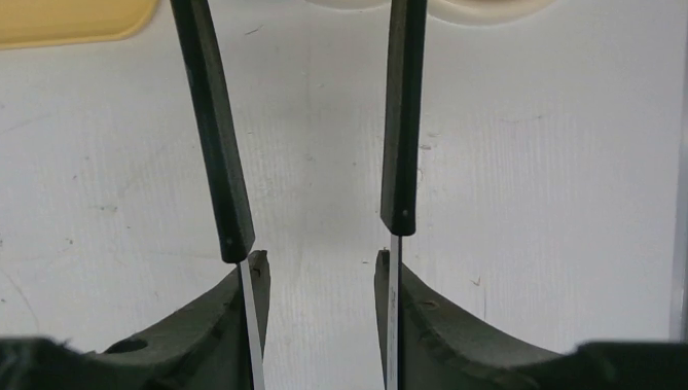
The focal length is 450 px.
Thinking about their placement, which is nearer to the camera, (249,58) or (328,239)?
(249,58)

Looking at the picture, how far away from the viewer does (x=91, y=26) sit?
11.23 inches

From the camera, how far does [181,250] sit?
12.35 inches

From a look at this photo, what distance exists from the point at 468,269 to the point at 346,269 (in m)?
0.09

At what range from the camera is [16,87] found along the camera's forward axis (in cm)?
29.3

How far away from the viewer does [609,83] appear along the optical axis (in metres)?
0.30

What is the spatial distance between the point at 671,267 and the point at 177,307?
359mm

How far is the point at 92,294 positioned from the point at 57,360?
0.33 m

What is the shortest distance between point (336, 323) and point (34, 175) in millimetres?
240

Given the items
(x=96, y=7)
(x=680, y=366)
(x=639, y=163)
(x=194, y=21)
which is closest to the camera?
(x=680, y=366)

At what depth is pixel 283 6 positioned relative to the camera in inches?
11.40

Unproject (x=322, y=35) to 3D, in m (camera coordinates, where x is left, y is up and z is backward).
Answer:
(0.014, 0.104, -0.293)

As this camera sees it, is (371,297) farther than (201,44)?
Yes

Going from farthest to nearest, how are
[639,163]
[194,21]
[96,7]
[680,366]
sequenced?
[639,163]
[96,7]
[194,21]
[680,366]

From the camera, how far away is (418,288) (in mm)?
107

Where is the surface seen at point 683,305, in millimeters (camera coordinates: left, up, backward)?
(-248, -81, -330)

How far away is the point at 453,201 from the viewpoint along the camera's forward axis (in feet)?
1.02

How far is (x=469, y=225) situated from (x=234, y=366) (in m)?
0.26

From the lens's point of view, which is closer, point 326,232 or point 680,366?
point 680,366

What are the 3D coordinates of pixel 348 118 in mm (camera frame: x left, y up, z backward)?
(-2, 51, -302)

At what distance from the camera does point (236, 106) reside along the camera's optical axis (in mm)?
299

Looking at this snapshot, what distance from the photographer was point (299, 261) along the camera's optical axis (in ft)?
1.04

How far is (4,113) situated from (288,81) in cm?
19.8
